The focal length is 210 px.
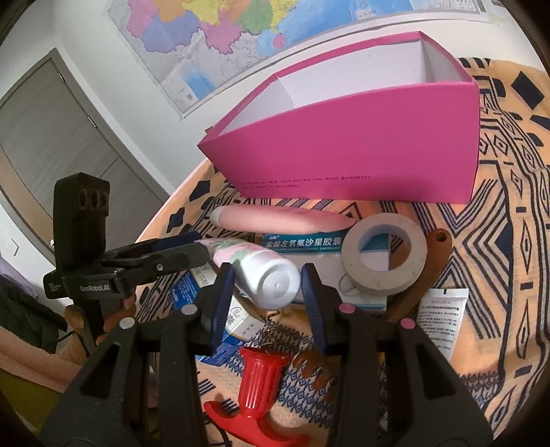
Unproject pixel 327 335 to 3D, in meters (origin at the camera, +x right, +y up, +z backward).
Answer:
(0.022, -0.044, -0.068)

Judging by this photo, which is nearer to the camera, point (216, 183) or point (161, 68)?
point (216, 183)

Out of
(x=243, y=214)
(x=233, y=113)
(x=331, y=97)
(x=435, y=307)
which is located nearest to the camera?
(x=435, y=307)

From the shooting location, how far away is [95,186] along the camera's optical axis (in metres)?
0.158

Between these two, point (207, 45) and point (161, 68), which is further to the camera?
point (161, 68)

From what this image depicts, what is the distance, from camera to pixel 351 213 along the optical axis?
0.189 metres

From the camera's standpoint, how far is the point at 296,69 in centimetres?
31.8

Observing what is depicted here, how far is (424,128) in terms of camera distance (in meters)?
0.099

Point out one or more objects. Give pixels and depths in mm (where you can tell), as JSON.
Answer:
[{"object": "flat medicine cartons", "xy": [303, 242], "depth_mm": 172}, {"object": "plain pink tube", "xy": [282, 220], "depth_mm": 180}, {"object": "grey tape roll", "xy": [385, 258], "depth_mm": 124}, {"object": "patterned worktop cloth", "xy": [509, 213]}, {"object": "open magenta cardboard box", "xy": [361, 148], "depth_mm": 142}, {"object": "pale pink floral squeeze tube", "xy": [254, 268], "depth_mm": 111}]

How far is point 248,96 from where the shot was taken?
12.11 inches

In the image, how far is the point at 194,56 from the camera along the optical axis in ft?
1.413

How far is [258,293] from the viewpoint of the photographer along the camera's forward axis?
107 mm

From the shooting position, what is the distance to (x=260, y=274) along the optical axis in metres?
0.106

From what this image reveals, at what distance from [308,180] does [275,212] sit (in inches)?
1.93

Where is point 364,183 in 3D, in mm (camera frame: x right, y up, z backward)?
(85, 29, -171)

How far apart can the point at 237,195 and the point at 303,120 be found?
7.70 inches

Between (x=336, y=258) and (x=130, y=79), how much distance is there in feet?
3.282

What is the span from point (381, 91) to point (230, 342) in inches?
7.98
